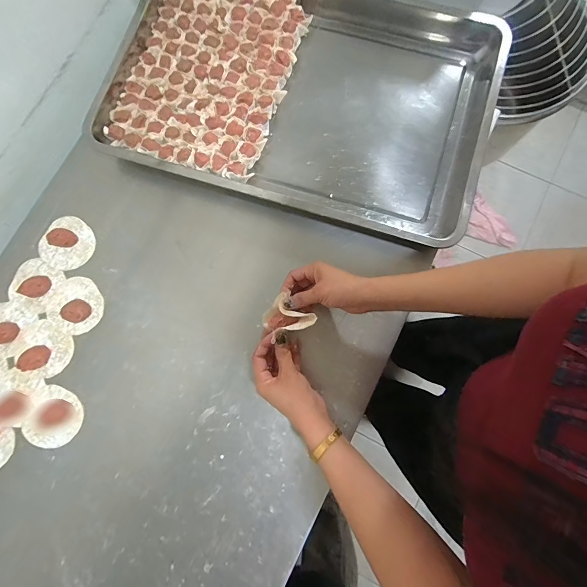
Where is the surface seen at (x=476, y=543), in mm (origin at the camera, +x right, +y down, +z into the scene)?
(106, 144, 205)

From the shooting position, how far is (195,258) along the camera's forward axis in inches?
21.32

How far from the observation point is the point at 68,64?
0.536 m

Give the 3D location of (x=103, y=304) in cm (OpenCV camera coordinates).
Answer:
(-28.5, 1.5, 53.9)

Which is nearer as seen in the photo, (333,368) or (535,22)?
(333,368)

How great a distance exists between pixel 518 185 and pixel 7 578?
167.7 centimetres

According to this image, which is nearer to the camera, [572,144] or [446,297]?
[446,297]

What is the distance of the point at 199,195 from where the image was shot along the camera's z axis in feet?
1.788

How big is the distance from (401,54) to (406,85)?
0.057 meters

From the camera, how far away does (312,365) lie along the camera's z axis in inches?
20.30

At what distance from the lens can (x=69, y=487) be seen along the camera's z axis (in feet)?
1.689

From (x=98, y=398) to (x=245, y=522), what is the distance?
0.889 ft

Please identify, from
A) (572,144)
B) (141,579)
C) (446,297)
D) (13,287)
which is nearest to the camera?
(446,297)

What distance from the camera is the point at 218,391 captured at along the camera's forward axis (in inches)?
20.27

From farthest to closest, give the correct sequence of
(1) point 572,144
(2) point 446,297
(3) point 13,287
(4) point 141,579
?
(1) point 572,144, (3) point 13,287, (4) point 141,579, (2) point 446,297

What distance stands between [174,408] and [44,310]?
249 mm

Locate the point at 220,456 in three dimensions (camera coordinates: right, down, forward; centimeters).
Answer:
(-10.0, 22.6, 50.6)

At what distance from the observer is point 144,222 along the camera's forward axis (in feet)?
1.786

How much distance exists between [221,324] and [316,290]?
0.169 m

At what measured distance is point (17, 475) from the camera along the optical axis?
515 mm

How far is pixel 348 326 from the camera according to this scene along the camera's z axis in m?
0.507

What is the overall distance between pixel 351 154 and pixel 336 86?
5.28 inches

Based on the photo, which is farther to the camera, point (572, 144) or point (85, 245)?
point (572, 144)
